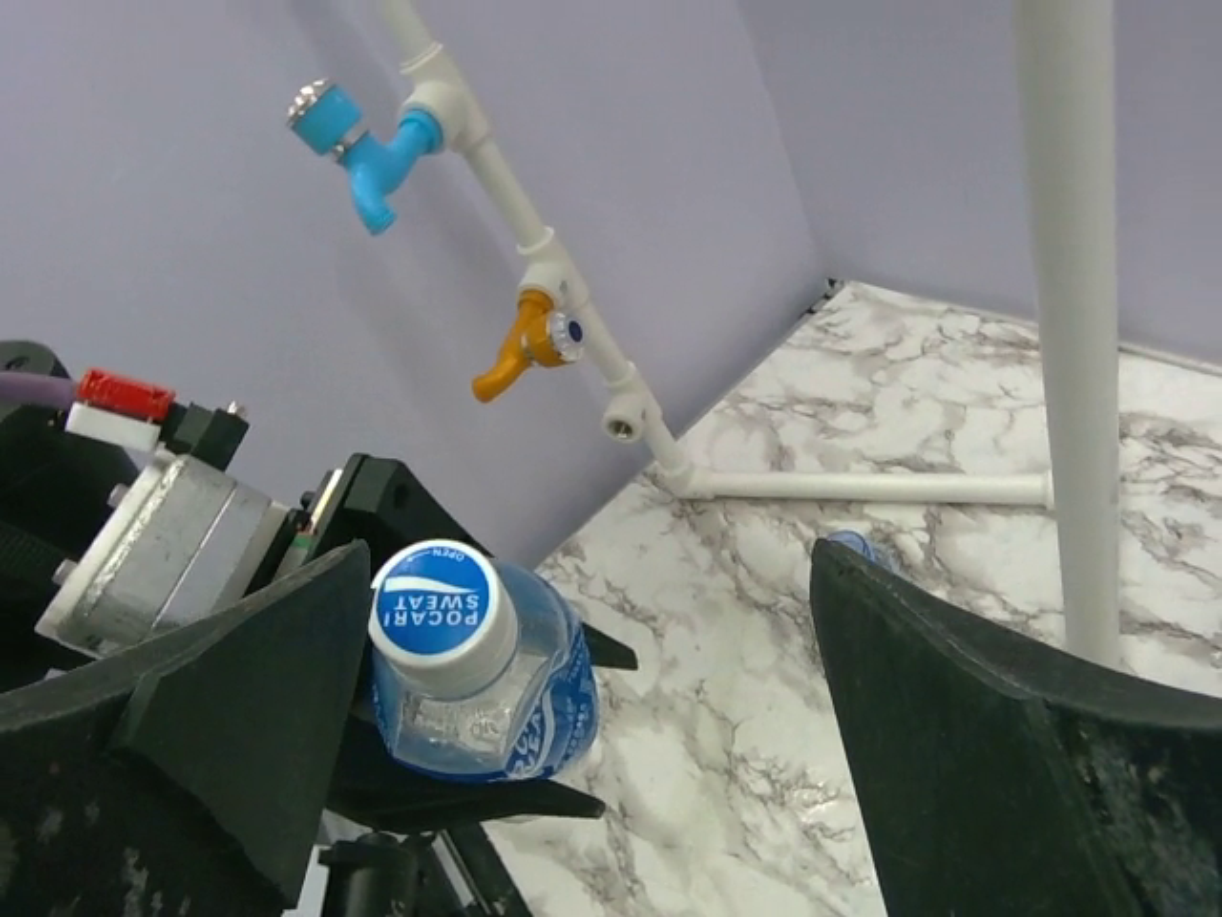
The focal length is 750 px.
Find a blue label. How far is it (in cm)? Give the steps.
Location: (430, 602)
Edges: (392, 640), (474, 558)
Apparent size = √((474 - 392)² + (640 - 558)²) = 116 px
Physical size ≈ 2.4 cm
Depth = focal length × physical size / apparent size = 750 × 2.4 / 116 = 15.5 cm
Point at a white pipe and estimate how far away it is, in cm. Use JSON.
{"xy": [1062, 37], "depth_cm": 19.8}
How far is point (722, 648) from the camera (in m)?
0.657
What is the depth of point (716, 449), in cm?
82.6
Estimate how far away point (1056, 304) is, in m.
0.259
